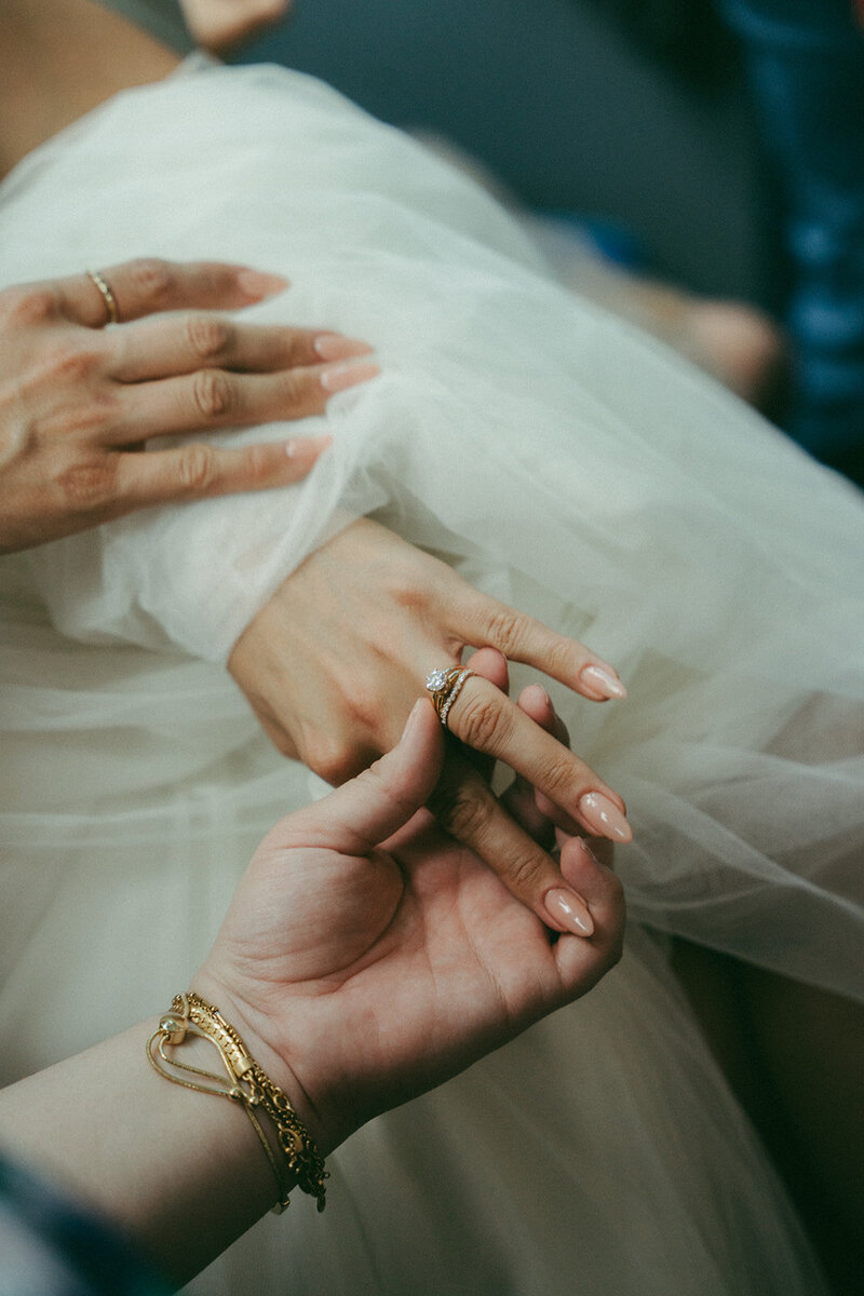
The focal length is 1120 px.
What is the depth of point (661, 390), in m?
0.377
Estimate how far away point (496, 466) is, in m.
0.328
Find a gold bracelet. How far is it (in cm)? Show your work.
Position in the image: (240, 1091)
Edge pixels: (173, 1000), (325, 1203)
Size in the image = √((325 - 173)² + (1203 - 1000)²) = 254 px
True size ≈ 6.2 cm
Distance from the camera = focal length · true size / size in the image = 1120 · 6.2 / 254 = 27.3 cm
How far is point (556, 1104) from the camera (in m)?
0.310
